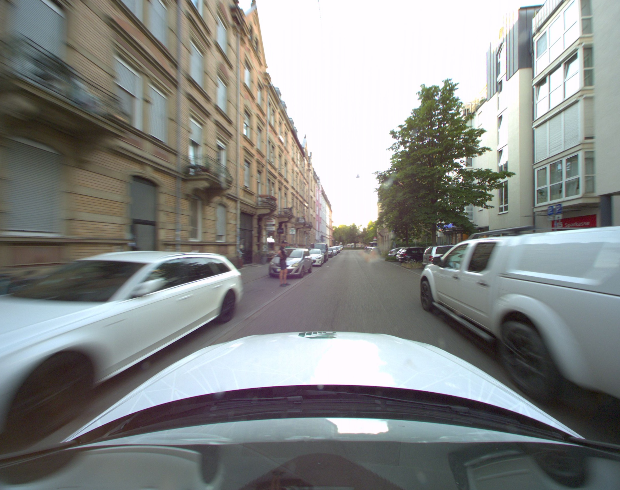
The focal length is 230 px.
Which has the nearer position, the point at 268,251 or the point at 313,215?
the point at 268,251

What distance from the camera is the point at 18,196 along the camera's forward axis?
16.7 feet

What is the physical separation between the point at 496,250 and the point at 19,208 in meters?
9.31

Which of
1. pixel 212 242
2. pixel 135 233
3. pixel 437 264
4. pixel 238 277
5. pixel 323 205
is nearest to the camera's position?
pixel 437 264

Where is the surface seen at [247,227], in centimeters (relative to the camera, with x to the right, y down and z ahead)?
(-484, -112, 1687)

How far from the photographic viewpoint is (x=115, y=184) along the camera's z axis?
7096mm

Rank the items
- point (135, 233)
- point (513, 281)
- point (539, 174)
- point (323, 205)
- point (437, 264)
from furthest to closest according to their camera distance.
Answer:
point (323, 205)
point (539, 174)
point (135, 233)
point (437, 264)
point (513, 281)

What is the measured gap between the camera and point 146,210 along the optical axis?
8.65m

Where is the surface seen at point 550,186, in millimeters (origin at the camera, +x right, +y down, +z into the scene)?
(14242, -3392, 13980)

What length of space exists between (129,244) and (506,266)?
31.2 ft

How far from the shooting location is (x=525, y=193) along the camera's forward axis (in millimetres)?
16303

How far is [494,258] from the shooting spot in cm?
320

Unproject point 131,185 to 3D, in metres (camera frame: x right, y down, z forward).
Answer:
(-6.17, -1.94, 7.84)

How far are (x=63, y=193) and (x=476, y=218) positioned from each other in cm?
2896

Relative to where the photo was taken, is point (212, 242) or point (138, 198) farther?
point (212, 242)

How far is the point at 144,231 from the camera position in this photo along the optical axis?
867 cm

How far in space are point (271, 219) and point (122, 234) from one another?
12788 millimetres

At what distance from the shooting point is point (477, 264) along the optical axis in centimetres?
361

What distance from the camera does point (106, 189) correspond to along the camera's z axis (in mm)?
6778

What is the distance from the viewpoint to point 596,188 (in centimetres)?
875

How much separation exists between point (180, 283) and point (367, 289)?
20.8 feet

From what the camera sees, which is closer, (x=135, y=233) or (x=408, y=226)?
(x=135, y=233)

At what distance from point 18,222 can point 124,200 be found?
8.17ft
